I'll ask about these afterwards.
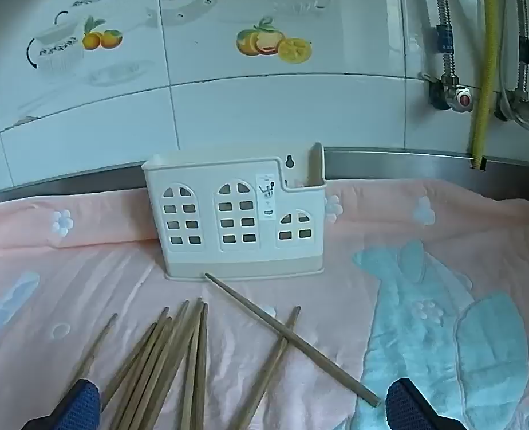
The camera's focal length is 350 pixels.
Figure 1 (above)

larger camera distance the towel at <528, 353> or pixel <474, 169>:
Pixel <474, 169>
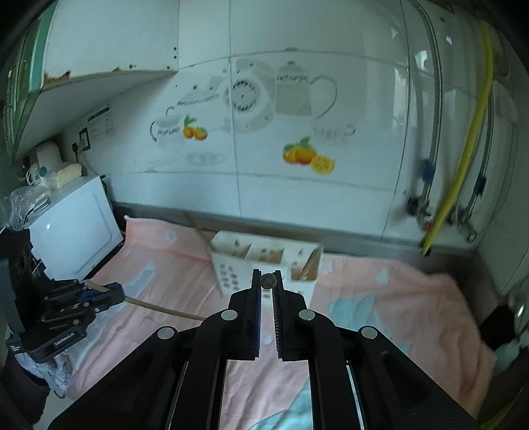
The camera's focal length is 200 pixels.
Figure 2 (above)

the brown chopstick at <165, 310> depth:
38 cm
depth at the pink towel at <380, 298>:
39 cm
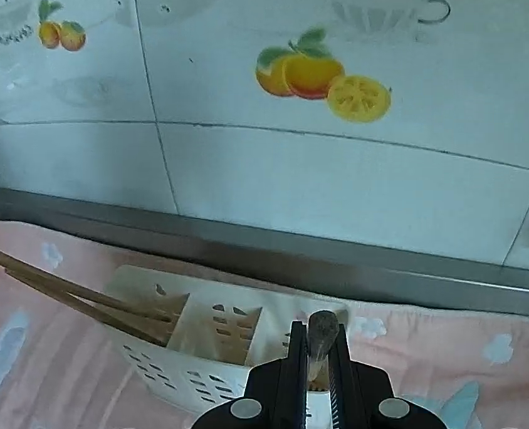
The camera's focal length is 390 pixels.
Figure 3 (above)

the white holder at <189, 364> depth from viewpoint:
25 cm
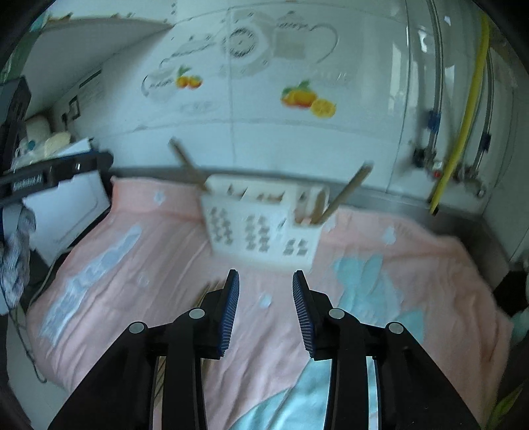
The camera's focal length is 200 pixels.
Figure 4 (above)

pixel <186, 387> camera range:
4 cm
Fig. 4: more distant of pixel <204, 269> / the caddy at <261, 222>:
Pixel <204, 269>
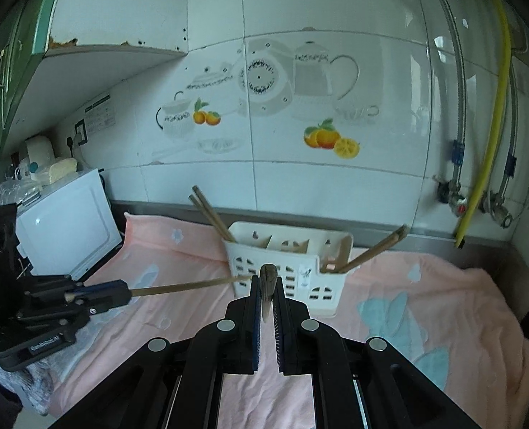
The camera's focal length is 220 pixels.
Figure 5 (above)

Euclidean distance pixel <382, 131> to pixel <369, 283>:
30 cm
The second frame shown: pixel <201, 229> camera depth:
50 cm
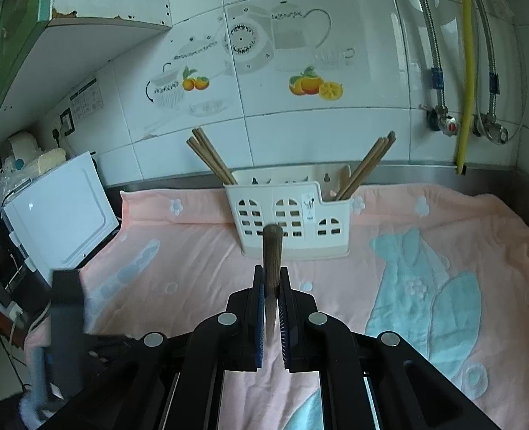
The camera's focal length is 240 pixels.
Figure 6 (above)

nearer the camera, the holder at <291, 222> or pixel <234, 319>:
Pixel <234, 319>
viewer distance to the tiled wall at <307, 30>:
33 cm
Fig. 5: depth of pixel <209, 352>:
6 cm
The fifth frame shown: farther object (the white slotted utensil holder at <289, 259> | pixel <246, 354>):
The white slotted utensil holder at <289, 259>
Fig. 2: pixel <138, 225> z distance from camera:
54 cm
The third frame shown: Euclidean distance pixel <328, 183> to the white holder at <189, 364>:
18 cm
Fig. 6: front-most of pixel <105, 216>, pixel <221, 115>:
Pixel <221, 115>
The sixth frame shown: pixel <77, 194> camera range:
47 cm
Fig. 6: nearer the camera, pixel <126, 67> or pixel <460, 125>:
Pixel <460, 125>
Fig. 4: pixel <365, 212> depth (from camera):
37 cm
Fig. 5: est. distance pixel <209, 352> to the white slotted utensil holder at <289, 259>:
25 cm
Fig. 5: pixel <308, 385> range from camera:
24 cm
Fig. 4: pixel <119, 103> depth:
37 cm
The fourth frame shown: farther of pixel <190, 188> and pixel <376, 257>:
Pixel <190, 188>
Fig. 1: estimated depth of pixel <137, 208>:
49 cm
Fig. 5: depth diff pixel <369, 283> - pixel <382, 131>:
8 cm
